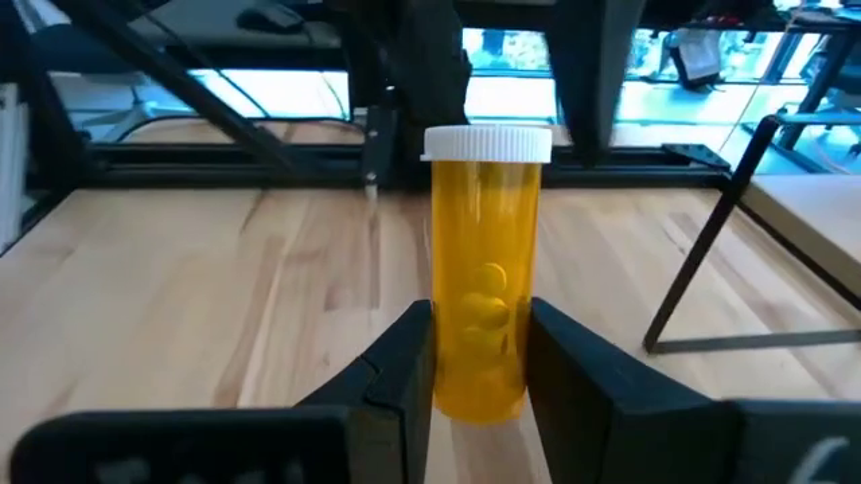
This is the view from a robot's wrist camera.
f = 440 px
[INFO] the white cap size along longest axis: 2.7 centimeters
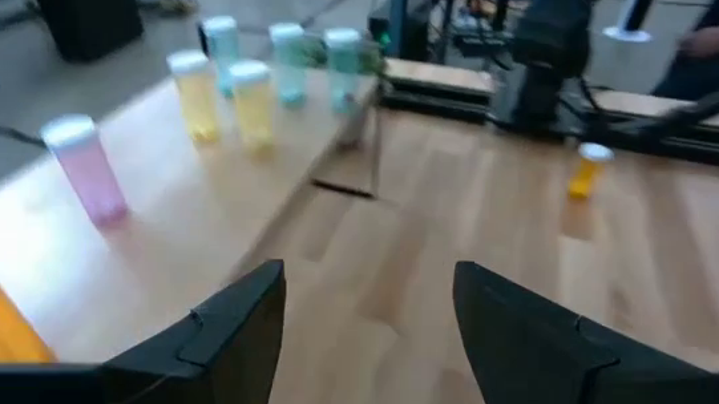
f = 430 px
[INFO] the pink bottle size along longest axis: 6.6 centimeters
